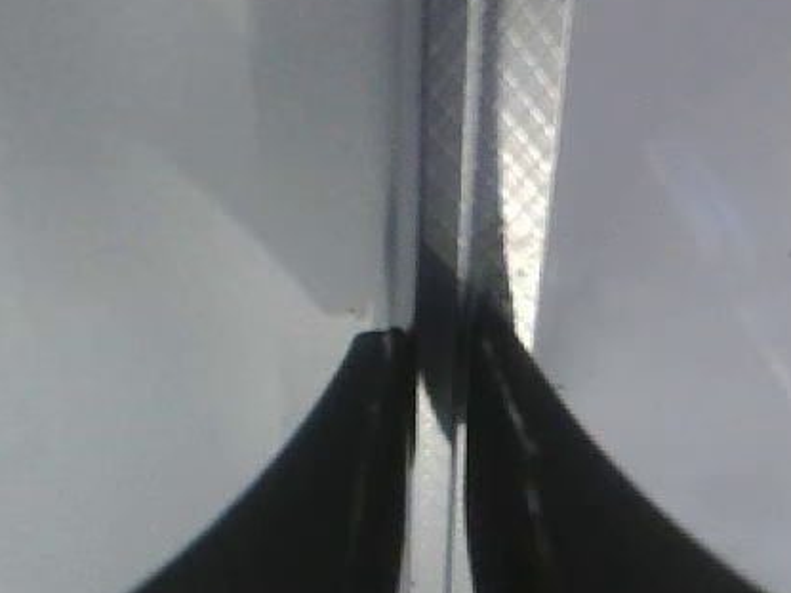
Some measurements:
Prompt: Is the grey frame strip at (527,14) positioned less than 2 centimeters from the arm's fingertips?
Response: no

